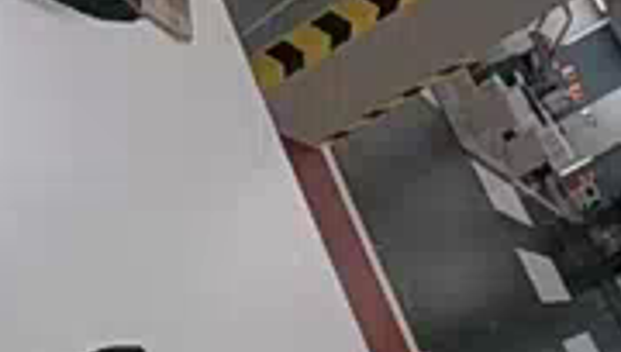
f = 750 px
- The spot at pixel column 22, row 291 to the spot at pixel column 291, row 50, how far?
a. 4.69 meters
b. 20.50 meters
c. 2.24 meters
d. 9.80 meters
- c
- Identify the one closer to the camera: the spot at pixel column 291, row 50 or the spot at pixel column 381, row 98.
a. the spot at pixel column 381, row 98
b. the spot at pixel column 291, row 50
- b
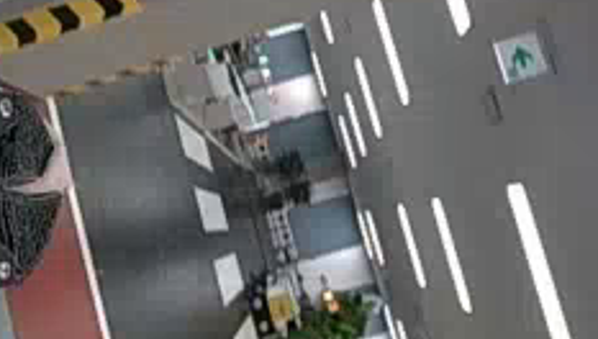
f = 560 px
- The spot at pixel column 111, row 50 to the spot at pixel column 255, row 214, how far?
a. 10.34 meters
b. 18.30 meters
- a
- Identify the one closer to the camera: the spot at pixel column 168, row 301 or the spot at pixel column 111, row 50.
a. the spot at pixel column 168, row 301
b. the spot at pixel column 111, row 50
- b
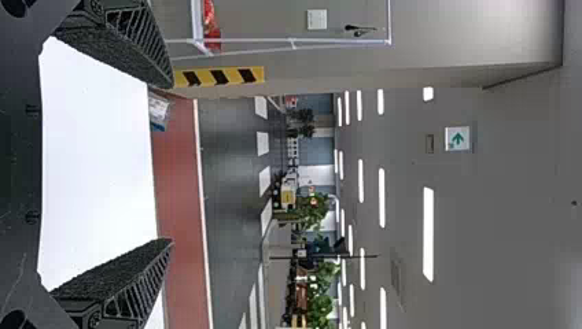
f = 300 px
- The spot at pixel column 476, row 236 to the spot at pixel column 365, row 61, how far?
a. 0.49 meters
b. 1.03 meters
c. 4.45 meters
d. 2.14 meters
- d
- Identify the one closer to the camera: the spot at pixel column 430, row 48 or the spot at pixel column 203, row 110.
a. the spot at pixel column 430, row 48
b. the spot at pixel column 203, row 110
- a
